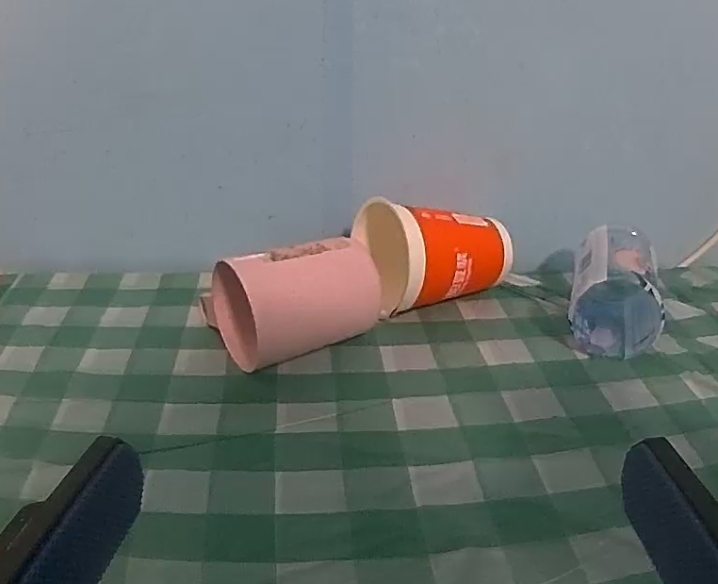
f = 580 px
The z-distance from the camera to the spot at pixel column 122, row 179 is 46 centimeters.
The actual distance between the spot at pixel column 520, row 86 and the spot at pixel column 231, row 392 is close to 32 centimeters.
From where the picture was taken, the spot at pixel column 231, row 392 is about 36 centimeters away.
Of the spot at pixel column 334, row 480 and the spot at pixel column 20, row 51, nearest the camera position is the spot at pixel column 334, row 480.
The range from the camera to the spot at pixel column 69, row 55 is 40 centimeters.
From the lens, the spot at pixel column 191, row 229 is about 48 centimeters away.
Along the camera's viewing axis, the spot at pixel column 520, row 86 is 44 centimeters out.
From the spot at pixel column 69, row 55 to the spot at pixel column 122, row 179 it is 12 centimeters.
